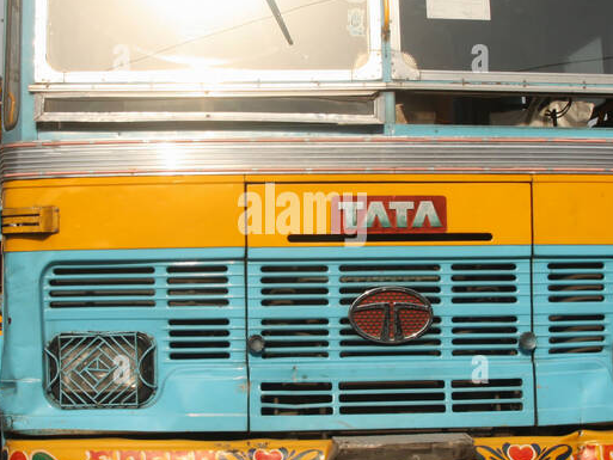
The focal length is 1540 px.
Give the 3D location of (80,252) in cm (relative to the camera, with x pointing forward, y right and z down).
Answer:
(531, -78, 8)

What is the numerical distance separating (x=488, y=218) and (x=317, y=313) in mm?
695

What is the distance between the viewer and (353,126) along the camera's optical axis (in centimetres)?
546

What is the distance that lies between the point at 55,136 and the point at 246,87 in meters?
0.70

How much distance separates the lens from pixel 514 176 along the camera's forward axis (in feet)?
17.9

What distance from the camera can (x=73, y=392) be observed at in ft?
17.4

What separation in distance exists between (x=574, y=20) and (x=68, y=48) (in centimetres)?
188

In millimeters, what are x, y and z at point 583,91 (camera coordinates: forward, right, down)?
(5675, 1021, -510)

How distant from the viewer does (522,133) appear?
553cm

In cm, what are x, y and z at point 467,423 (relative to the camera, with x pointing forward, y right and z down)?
(533, 56, 67)

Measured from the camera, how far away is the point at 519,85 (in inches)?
222

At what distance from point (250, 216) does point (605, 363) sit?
1.37 m

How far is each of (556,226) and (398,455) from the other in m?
1.02

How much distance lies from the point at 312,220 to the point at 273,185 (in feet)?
0.60

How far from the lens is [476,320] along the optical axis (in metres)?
5.36

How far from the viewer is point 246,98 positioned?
17.9 feet

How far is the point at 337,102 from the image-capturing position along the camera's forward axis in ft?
18.0

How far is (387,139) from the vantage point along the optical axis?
5.44 meters
